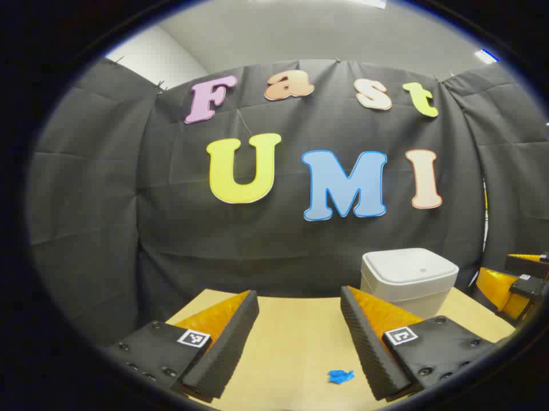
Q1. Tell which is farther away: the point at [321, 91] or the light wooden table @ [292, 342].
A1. point at [321, 91]

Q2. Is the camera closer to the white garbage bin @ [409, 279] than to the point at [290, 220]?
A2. yes

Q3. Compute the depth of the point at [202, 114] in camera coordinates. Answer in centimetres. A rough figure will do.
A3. 85

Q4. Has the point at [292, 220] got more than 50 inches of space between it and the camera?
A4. no

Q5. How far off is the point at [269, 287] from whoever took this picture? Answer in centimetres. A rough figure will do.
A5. 77

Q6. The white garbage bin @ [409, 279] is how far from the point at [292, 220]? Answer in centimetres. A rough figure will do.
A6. 55

